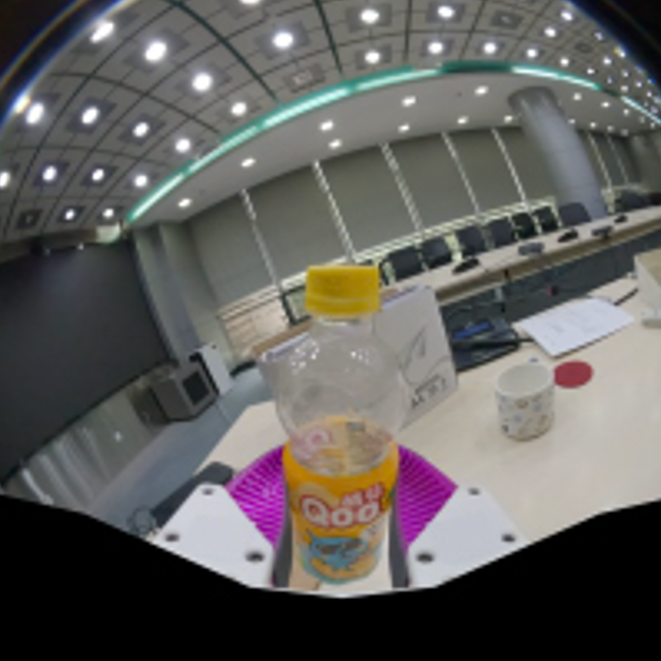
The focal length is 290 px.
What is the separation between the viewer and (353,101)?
108.50 inches

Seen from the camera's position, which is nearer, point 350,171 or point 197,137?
point 197,137

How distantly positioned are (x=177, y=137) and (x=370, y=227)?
3662 millimetres

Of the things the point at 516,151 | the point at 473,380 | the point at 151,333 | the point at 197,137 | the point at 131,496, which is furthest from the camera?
the point at 516,151

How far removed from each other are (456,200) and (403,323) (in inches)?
220.05

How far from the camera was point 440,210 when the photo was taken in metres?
4.930

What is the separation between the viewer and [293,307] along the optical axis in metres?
5.115

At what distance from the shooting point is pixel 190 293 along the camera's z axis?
14.494ft

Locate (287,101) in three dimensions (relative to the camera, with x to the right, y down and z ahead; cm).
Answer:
(-50.9, -253.2, 241.7)

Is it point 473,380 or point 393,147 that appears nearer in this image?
point 473,380

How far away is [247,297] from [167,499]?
5.000 m

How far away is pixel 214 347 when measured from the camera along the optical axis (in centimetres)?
407.2

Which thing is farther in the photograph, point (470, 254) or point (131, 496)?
point (470, 254)

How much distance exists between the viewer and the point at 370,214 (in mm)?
4944

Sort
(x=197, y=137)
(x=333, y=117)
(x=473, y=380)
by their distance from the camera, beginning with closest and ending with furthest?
(x=473, y=380), (x=197, y=137), (x=333, y=117)

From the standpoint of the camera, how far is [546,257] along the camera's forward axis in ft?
4.767

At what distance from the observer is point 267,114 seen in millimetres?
2550

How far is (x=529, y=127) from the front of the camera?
283.5 cm

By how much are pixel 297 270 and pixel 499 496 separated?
508.4 centimetres

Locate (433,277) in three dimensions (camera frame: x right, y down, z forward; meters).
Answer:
(0.782, -0.409, 2.095)

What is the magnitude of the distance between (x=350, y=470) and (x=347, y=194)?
212.54 inches

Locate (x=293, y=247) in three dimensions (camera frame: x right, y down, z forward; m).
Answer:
(-0.661, -1.486, 5.033)

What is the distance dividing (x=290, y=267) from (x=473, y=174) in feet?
13.618
